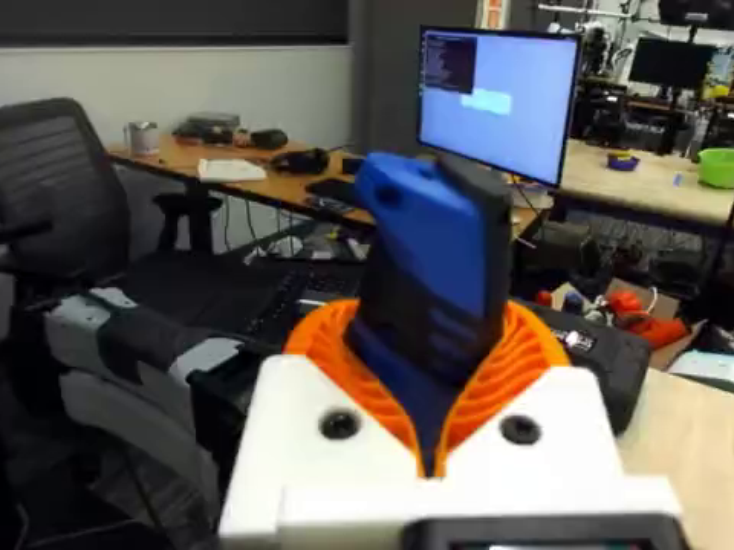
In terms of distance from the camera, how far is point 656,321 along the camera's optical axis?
3.367 ft

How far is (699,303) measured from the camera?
1969 millimetres

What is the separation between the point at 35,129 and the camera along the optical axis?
1.702 m

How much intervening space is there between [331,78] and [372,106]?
0.285 metres

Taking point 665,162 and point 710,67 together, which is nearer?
point 665,162

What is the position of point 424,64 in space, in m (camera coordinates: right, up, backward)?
(0.174, 0.638, -1.672)

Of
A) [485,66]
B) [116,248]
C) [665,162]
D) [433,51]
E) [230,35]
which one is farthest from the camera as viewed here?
[230,35]

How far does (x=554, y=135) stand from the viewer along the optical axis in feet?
4.313

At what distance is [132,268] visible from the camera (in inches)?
76.12

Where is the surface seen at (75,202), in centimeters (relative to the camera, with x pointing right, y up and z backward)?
(-89.6, 22.6, -179.6)

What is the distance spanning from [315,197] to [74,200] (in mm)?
757

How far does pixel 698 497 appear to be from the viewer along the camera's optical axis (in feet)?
1.892

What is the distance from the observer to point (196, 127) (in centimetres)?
231.3

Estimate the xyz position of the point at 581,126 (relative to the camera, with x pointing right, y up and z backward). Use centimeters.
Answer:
(108.4, 75.4, -273.4)

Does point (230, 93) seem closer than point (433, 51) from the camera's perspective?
No

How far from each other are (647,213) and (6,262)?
1.901m

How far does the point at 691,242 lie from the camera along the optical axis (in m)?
3.084

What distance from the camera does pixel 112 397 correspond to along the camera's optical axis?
0.492 meters

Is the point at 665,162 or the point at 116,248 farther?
the point at 665,162

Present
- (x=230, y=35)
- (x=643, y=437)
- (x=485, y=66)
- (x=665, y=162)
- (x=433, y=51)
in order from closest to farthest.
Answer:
(x=643, y=437)
(x=485, y=66)
(x=433, y=51)
(x=665, y=162)
(x=230, y=35)

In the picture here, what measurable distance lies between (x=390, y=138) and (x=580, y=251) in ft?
4.457

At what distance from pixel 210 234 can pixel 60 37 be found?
34.11 inches

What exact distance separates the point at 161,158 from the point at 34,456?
104.8cm
